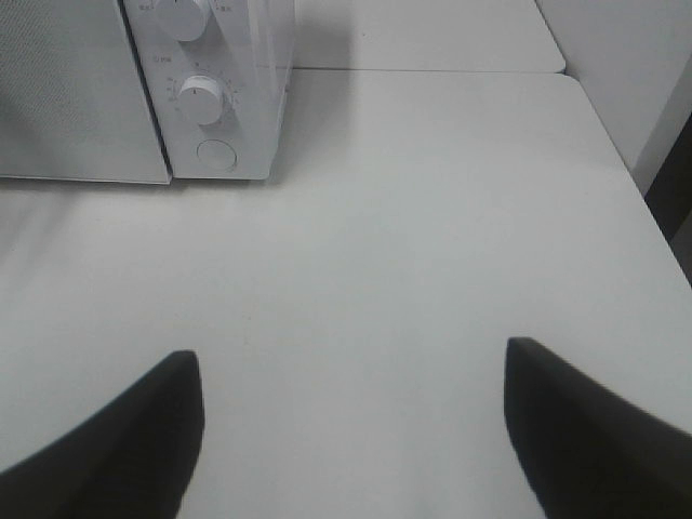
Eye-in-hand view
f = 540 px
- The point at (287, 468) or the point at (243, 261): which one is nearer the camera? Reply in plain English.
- The point at (287, 468) sits closer.
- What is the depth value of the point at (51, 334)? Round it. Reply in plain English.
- Roughly 41 centimetres from the viewpoint.
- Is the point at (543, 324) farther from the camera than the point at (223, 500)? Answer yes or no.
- yes
